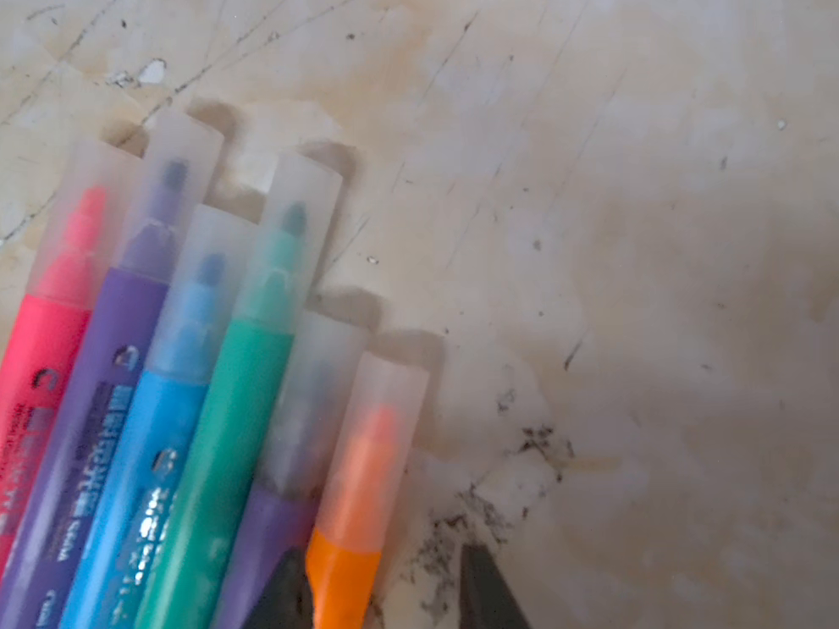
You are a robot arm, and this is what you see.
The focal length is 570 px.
depth to the cap at (331, 343):
13 cm
